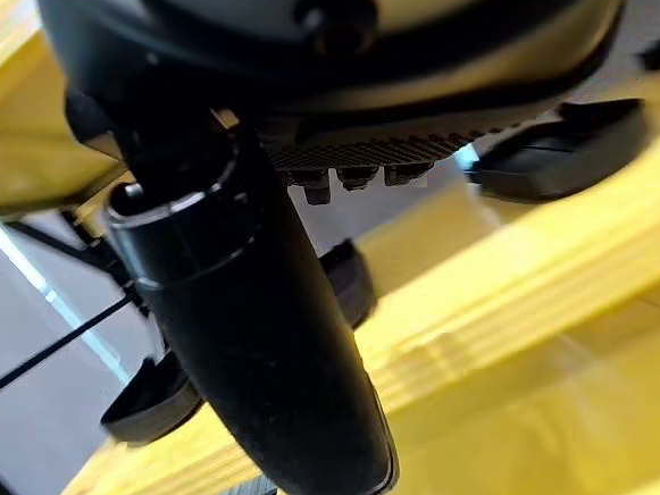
In this image, the depth of the spot at pixel (316, 438) is roughly 6.8cm.
The spot at pixel (428, 19) and the spot at pixel (383, 437) differ in depth, and the closer of them is the spot at pixel (428, 19).
The camera depth at the spot at pixel (289, 202) is 6.4cm.
The camera is separated from the spot at pixel (292, 418) by 6.6cm.
The picture puts the spot at pixel (353, 345) at a depth of 7.8cm.
The estimated depth of the spot at pixel (277, 416) from the camera is 6.6cm.
